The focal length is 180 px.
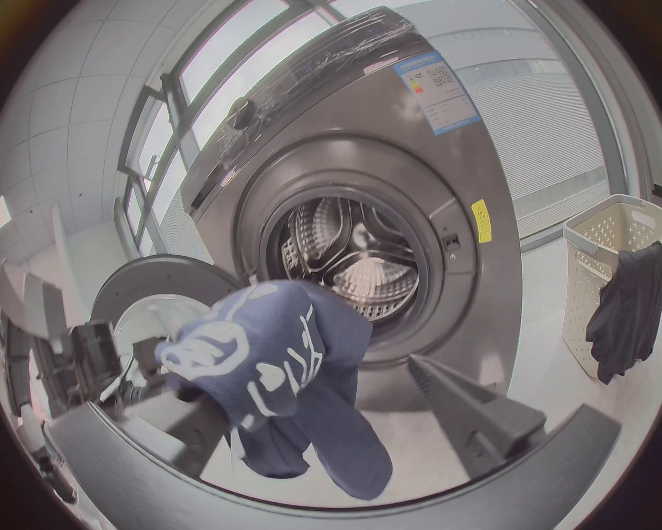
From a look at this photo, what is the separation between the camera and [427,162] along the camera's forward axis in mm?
187

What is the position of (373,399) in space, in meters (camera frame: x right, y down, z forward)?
(0.115, 0.374, 0.415)

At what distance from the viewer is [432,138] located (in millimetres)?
172

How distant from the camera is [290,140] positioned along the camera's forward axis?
0.753 feet

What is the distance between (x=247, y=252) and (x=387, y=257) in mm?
406

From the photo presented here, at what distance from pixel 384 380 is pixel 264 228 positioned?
0.419 meters

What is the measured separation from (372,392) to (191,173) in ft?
2.307

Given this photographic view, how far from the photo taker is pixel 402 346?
0.313 meters

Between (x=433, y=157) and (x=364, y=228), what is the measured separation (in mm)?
362

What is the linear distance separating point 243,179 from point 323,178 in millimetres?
153

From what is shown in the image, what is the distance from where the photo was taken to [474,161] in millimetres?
163

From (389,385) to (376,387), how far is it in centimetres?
3.8

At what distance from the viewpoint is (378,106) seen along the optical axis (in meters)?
0.175

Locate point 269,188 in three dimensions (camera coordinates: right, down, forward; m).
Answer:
(-0.109, -0.131, 0.285)

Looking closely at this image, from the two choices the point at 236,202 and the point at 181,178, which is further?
the point at 181,178

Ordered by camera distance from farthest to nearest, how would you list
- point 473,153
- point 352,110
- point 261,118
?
point 261,118
point 352,110
point 473,153

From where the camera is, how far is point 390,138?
0.189 meters

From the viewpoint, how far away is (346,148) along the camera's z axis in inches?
8.55

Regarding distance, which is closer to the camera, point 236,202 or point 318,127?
point 318,127

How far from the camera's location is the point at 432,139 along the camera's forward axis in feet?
0.565

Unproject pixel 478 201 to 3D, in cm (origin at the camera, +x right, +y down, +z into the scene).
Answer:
(18.4, -8.0, 18.0)

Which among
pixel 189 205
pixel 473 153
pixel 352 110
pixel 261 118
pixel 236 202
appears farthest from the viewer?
pixel 189 205

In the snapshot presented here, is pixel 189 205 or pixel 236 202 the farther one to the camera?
pixel 189 205
